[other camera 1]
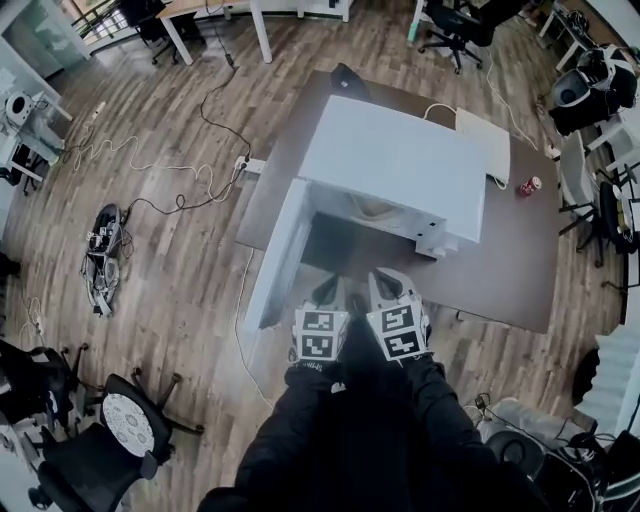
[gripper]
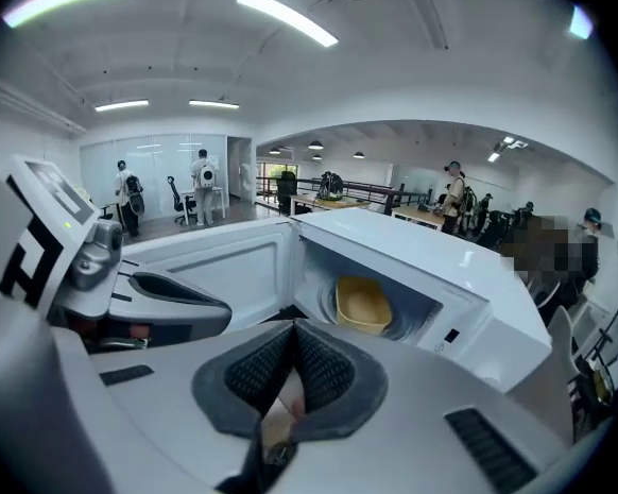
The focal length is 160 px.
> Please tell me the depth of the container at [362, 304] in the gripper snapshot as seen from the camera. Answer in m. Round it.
Close to 0.4 meters.
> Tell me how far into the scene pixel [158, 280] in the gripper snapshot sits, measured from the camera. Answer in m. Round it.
Close to 0.1 meters.
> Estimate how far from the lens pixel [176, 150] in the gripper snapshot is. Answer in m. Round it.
3.1 meters, roughly.
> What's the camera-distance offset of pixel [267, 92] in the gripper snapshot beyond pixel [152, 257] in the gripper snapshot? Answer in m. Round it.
That's about 3.2 meters.
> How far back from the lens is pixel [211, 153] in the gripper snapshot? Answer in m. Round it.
I'd estimate 3.8 meters.
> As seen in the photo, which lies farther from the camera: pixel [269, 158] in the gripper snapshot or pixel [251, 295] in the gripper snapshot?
Pixel [269, 158] in the gripper snapshot is the farther one.
